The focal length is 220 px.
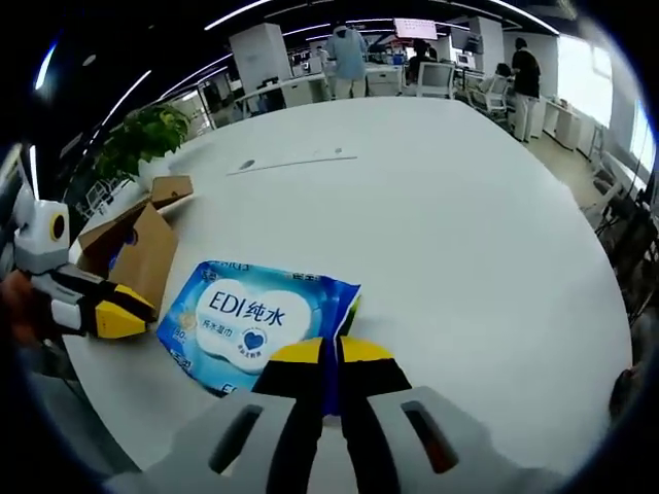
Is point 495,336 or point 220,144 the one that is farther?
point 220,144

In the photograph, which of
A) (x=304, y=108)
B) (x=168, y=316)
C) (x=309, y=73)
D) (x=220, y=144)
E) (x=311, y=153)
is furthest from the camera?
(x=309, y=73)

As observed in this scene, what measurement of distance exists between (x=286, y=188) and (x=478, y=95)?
9.284 ft

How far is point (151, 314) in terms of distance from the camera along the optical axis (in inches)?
7.80

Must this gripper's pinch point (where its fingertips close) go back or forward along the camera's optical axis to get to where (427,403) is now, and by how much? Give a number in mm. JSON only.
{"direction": "back", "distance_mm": 80}

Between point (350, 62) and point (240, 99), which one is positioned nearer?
point (350, 62)

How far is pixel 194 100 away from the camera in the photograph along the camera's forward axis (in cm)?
392.9

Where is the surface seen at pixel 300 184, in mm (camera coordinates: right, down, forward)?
(-49, -96, 342)

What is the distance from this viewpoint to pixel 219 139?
0.73 m

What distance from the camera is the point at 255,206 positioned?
1.065ft

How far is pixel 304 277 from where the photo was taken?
0.567ft

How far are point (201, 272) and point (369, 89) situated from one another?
2.85 meters

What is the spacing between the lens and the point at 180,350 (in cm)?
14.2

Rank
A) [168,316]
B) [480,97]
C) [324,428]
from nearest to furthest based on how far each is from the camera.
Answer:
[324,428], [168,316], [480,97]

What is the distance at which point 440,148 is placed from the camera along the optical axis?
1.183ft

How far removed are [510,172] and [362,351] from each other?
418 millimetres

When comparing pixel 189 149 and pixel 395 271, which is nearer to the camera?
pixel 395 271

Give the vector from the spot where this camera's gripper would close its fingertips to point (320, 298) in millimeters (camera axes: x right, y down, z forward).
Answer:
(-19, -14, 32)

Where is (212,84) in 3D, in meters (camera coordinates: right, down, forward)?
(-3.021, -4.081, 3.825)

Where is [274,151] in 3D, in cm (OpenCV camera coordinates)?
(-13.3, -21.9, 47.0)

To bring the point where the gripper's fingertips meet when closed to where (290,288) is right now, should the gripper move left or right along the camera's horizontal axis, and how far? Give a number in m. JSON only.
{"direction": "left", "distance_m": 0.043}

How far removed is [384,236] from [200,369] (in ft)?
0.75

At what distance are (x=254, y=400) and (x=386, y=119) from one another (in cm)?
62.5

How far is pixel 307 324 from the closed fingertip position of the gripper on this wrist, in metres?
0.03

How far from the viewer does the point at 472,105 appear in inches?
74.03

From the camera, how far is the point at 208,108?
421.7cm

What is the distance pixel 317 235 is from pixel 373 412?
219 mm
